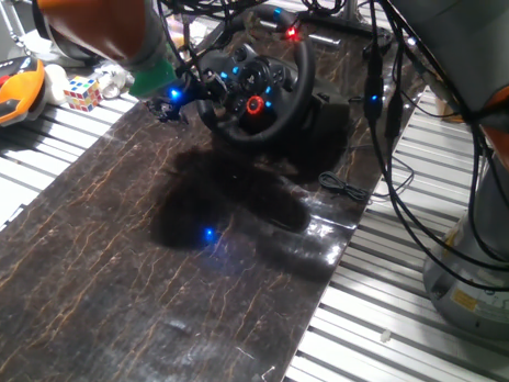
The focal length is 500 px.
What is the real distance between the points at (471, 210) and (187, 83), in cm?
50.8
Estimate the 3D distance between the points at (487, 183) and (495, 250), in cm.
9.0
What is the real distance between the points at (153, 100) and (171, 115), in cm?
5.1
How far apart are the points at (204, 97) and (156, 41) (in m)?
0.203
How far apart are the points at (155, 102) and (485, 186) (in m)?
0.588
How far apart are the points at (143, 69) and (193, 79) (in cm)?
12.6
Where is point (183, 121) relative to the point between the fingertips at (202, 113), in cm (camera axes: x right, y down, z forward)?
-3.7, 1.6, -0.6
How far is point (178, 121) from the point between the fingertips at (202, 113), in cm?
5.4
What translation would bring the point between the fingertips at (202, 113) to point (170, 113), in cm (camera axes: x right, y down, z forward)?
-5.6, 0.6, -3.9
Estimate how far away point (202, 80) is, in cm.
92.0
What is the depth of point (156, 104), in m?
0.939
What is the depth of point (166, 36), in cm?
78.0
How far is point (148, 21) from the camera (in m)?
0.715
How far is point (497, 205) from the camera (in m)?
0.661
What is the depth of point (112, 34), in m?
0.672
